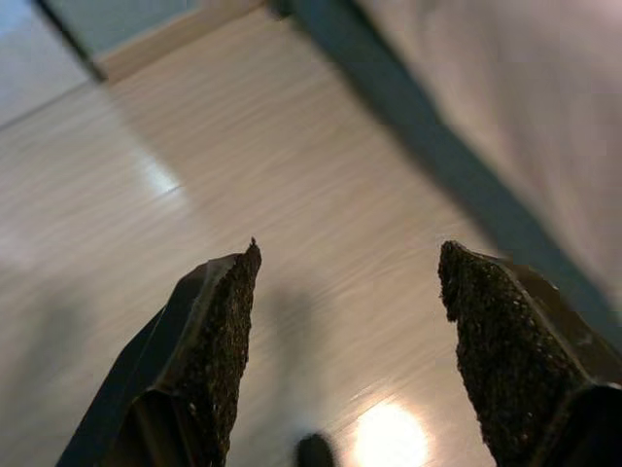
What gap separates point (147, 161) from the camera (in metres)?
0.836

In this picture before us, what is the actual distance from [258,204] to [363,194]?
0.686 ft

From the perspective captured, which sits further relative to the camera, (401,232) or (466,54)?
(401,232)

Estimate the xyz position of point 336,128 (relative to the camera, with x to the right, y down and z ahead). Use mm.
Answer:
(54, -212, 833)

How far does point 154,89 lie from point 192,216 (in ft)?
1.137

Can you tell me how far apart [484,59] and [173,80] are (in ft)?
2.351

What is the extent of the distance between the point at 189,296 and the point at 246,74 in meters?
0.913

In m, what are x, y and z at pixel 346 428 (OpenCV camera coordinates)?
(0.055, 0.307, 0.608)

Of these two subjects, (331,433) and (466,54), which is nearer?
(466,54)

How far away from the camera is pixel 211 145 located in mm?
832

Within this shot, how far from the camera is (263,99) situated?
0.870 m

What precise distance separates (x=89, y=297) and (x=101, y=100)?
455 millimetres

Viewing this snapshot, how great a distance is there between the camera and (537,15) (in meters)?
0.359

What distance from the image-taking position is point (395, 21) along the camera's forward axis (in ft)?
1.683

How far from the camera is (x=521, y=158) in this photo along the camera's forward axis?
1.482 feet

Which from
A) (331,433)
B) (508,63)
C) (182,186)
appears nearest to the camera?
(508,63)

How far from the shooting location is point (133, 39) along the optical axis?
2.968 ft

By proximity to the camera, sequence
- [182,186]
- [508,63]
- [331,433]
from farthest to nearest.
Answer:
1. [182,186]
2. [331,433]
3. [508,63]

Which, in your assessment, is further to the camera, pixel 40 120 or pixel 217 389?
pixel 40 120

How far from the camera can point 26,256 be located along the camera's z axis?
0.807 meters

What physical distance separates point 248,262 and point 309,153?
2.406ft

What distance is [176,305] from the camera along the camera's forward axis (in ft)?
0.239

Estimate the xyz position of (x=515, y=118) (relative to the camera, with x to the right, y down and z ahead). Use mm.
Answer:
(224, -122, 431)
